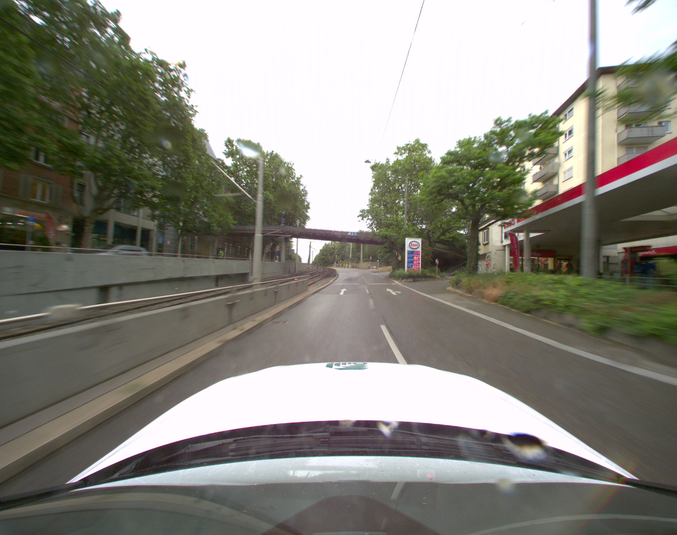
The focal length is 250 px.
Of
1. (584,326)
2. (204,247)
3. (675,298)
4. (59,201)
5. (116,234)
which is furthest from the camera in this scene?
(204,247)

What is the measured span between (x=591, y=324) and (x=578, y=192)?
1186 centimetres

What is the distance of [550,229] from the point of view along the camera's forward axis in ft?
71.0

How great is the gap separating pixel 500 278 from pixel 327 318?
8518 millimetres

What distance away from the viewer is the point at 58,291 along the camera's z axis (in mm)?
9804

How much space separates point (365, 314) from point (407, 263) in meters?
20.9

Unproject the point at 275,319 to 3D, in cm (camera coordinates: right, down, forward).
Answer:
(-201, 158, 754)

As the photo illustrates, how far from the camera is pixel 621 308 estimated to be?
549 centimetres

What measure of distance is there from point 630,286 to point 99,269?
738 inches

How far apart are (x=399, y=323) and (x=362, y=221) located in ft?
116

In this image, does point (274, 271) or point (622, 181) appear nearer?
point (622, 181)

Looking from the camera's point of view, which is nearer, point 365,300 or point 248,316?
point 248,316

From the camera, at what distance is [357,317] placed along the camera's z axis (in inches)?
306

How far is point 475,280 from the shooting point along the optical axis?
13.9 meters

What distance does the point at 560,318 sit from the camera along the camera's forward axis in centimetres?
690

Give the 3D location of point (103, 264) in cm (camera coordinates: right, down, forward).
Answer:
(-1091, -7, 1151)

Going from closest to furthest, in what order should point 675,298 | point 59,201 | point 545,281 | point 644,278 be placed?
point 675,298 → point 644,278 → point 545,281 → point 59,201

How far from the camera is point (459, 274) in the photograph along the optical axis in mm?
19427

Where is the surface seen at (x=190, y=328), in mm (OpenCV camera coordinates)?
(-2817, 1134, 4679)

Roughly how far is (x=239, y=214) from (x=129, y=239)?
16.8 m

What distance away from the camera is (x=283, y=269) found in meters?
38.8

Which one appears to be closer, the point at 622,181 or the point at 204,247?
the point at 622,181

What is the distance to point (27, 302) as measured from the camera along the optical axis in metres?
8.90
